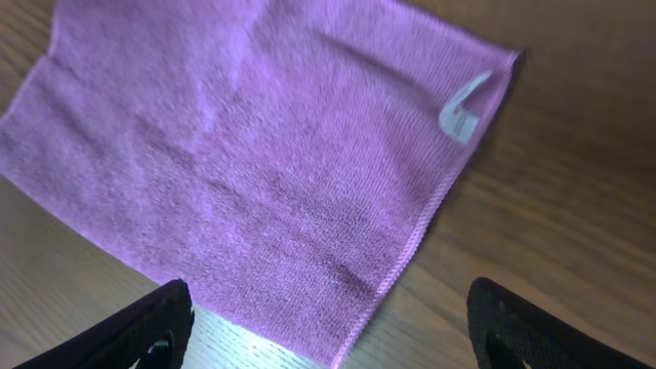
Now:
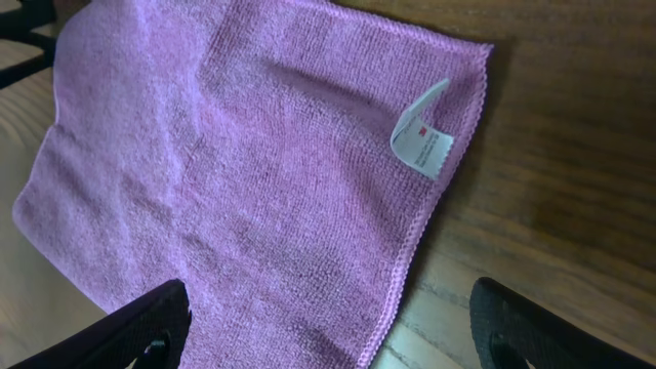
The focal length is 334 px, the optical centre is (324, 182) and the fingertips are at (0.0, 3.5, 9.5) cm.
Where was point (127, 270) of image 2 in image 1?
[138, 211]
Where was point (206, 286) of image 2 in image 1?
[232, 227]
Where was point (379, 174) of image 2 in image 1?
[423, 138]
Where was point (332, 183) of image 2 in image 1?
[373, 144]
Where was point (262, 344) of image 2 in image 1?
[290, 277]
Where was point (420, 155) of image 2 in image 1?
[456, 127]
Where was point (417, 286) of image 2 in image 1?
[432, 232]
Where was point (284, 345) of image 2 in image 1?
[313, 277]
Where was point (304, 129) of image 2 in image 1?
[356, 96]
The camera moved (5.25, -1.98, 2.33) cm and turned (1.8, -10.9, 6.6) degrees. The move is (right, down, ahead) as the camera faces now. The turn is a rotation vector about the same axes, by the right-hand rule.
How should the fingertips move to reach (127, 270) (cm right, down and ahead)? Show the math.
Match in image 1: (138, 211)
Lens distortion: small
Without the rotation = (138, 211) rotated by (-1.8, 10.9, -6.6) degrees = (218, 235)
Shift in x = 218 - 127 = 91 px
Pixels from centre = 218 - 324 = -106 px
Depth = (focal length * move right - pixels from centre * move ahead) / shift = (334 * 5.25 - (-106) * 2.33) / 91 = (1753.5 - (-246.98)) / 91 = 2000.48 / 91 = 22.0 cm
Right of the camera = (x - centre x) * depth / focal length = (127 - 324) * 22.0 / 334 = -13.0 cm
Down from the camera = (y - centre y) * depth / focal length = (270 - 182) * 22.0 / 334 = 5.8 cm
From the fingertips = (right, down, depth) - fingertips = (-13.0, 5.8, 22.0) - (0.0, 3.5, 9.5) = (-13.0, 2.3, 12.5) cm
Between the fingers? no
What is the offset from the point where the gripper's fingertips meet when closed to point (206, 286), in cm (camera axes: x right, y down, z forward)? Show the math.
Match in image 1: (232, 227)
Lens distortion: small
Without the rotation = (232, 227) rotated by (-1.8, 10.9, -6.6) degrees = (303, 243)
Shift in x = 303 - 206 = 97 px
Pixels from centre = 303 - 324 = -21 px
Depth = (focal length * move right - pixels from centre * move ahead) / shift = (334 * 5.25 - (-21) * 2.33) / 97 = (1753.5 - (-48.93)) / 97 = 1802.43 / 97 = 18.6 cm
Right of the camera = (x - centre x) * depth / focal length = (206 - 324) * 18.6 / 334 = -6.6 cm
Down from the camera = (y - centre y) * depth / focal length = (286 - 182) * 18.6 / 334 = 5.8 cm
From the fingertips = (right, down, depth) - fingertips = (-6.6, 5.8, 18.6) - (0.0, 3.5, 9.5) = (-6.6, 2.3, 9.1) cm
Between the fingers? no
